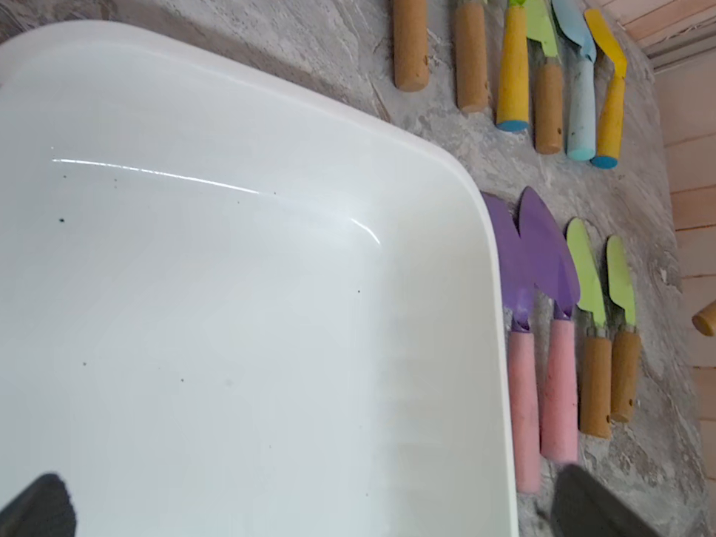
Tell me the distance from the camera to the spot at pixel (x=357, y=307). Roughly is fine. About 29 cm.
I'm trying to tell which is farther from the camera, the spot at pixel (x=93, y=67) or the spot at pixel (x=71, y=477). It's the spot at pixel (x=71, y=477).
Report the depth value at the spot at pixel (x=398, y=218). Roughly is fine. About 29 cm from the camera.
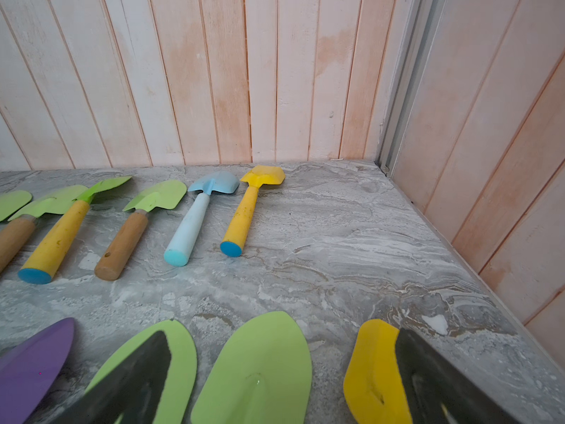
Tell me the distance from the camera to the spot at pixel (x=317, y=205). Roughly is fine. About 36 cm.
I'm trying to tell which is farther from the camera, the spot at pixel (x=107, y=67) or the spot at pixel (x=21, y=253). It's the spot at pixel (x=107, y=67).
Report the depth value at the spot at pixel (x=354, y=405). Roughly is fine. About 15 cm from the camera.
